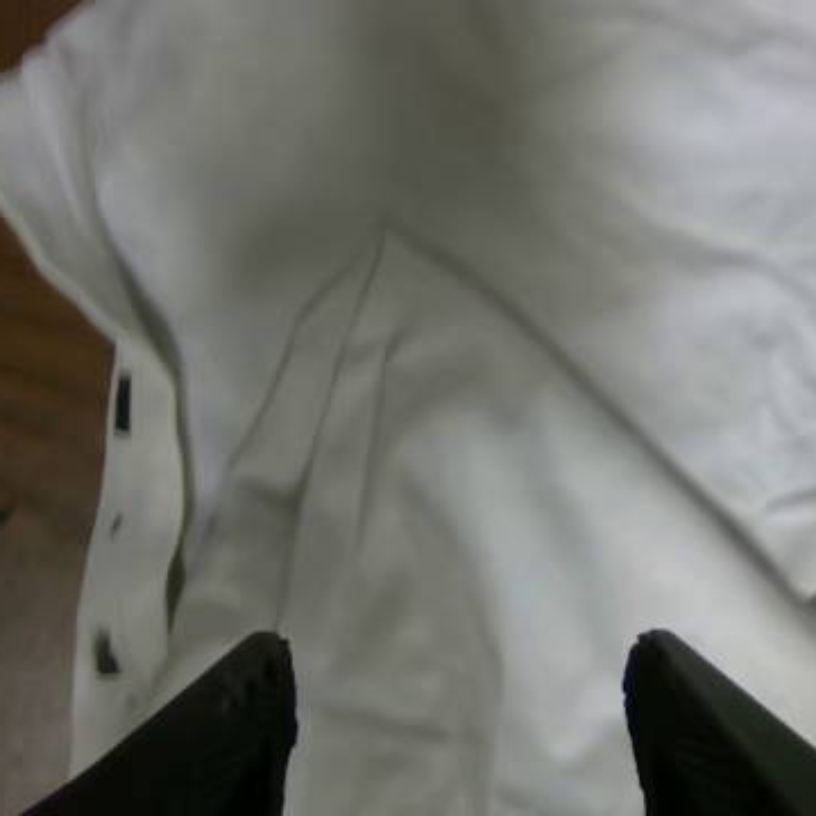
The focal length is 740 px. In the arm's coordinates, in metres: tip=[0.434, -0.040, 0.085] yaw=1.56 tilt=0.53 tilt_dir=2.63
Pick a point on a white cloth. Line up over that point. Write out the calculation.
White cloth: at (635, 307)
Going straight down, the gripper lands at: (358, 542)
Offset right in the picture ~ 0.075 m
Offset up in the picture ~ 0.063 m
Picture right, in the arm's axes = (cos(yaw), sin(yaw)) = (cos(1.56), sin(1.56)) = (0.011, 1.000)
Picture up, in the arm's axes = (-sin(yaw), cos(yaw)) = (-1.000, 0.011)
Move = offset right * picture right + offset up * picture up = 0.075 * (0.011, 1.000) + 0.063 * (-1.000, 0.011) = (-0.062, 0.076) m
New position = tip + move = (0.434, -0.040) + (-0.062, 0.076) = (0.372, 0.036) m
Length of the move = sqrt((-0.062)**2 + 0.076**2) = 0.098 m
Lined up already (within 0.02 m)? 0.098 >= 0.02, so no
